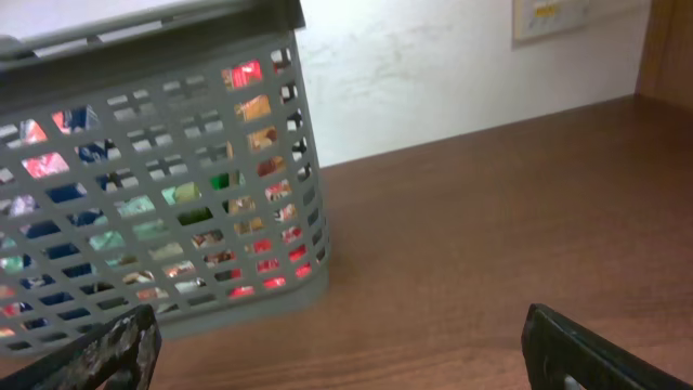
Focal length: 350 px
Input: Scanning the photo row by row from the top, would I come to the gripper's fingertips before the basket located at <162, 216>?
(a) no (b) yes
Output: a
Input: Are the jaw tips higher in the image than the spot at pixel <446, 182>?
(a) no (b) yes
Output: a
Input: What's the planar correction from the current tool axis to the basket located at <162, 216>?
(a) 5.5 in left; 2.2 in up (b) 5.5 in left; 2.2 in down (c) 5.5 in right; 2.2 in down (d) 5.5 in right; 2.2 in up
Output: b
